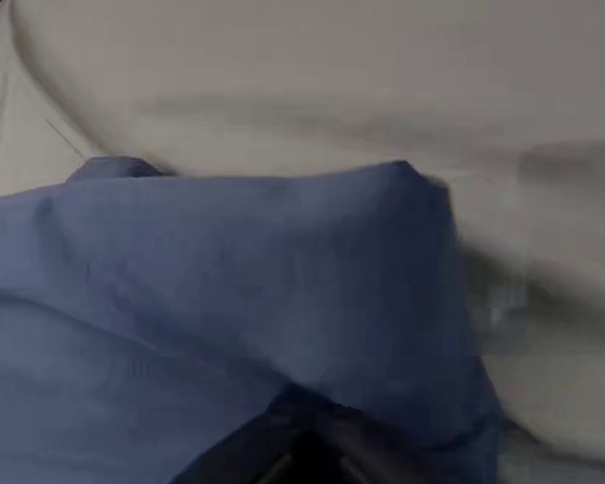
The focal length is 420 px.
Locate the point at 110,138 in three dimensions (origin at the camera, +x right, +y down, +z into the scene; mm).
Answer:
(-111, -58, 224)

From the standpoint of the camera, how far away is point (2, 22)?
0.727 metres

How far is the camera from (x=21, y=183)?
30.5cm

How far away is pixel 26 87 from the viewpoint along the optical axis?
373 millimetres

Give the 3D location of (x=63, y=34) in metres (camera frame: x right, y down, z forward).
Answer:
(-0.235, -0.197, 0.338)

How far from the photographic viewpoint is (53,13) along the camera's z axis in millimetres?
395

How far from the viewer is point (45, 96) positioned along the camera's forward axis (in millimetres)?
316

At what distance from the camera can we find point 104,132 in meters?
0.231

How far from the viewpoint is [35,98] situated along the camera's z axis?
13.21 inches

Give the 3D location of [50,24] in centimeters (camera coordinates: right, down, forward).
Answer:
(-29.2, -24.2, 38.7)

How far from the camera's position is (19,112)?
1.186ft

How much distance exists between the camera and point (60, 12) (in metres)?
0.375
